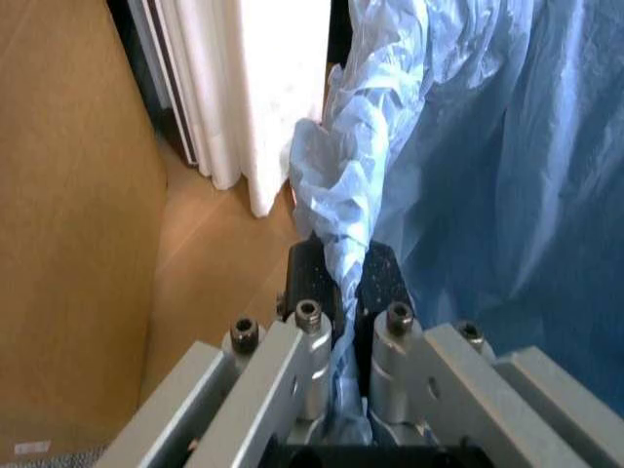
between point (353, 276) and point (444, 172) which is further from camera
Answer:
point (444, 172)
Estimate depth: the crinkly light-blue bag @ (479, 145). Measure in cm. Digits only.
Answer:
19.4
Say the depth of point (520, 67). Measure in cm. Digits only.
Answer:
16.5
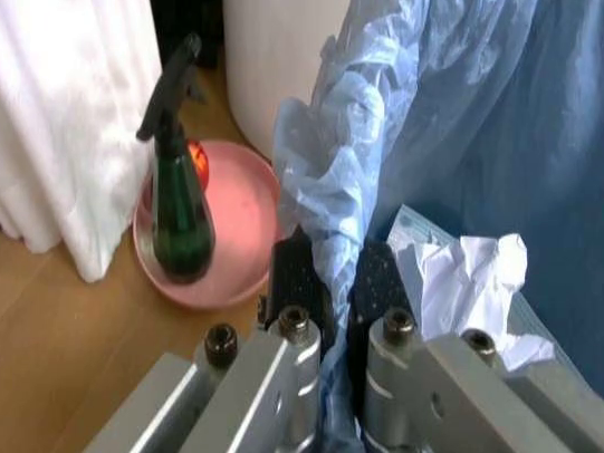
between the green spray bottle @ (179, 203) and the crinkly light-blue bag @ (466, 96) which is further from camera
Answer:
green spray bottle
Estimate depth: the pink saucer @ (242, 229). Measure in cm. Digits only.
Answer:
52.4
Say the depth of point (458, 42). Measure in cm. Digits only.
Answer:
17.2
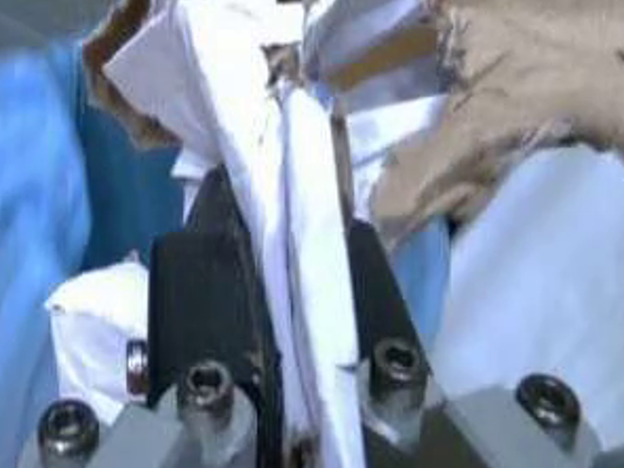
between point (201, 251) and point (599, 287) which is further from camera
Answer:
point (599, 287)
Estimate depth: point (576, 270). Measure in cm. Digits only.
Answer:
60.6
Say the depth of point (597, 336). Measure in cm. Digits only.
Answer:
59.3
